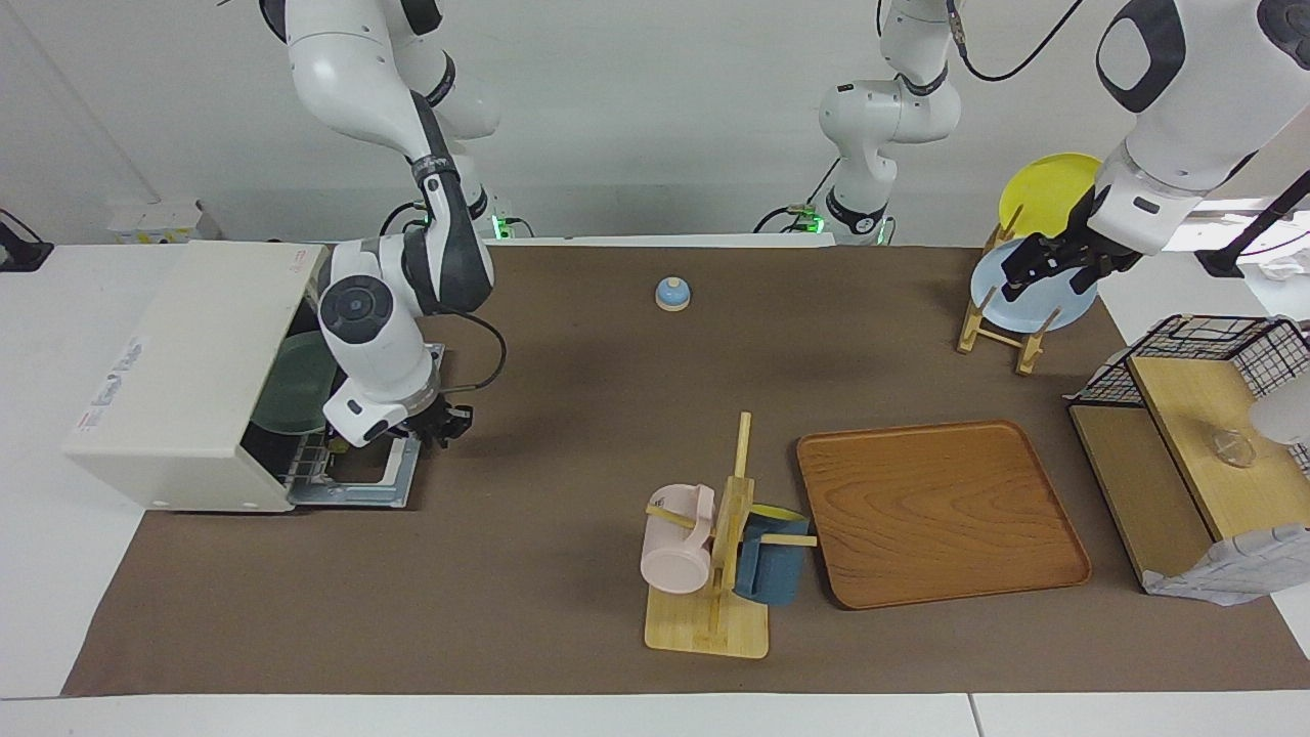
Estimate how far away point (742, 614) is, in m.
0.835
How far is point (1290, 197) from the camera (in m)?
1.137
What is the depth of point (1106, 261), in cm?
68.7
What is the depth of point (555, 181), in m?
1.858
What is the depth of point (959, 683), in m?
0.792
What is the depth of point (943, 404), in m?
1.038
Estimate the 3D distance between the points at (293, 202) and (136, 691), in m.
1.477
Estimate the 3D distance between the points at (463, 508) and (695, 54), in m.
1.232
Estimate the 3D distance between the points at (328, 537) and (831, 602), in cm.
71.0
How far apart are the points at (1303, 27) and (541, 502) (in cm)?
91.4
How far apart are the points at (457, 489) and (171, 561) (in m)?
0.389
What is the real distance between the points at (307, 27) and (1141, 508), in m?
1.251
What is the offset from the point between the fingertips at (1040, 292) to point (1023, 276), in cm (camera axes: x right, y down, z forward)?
-5.7, -0.9, -6.3
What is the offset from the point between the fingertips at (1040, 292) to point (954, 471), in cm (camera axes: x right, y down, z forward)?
-1.0, 25.0, 19.9
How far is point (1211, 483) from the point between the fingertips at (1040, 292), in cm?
33.4
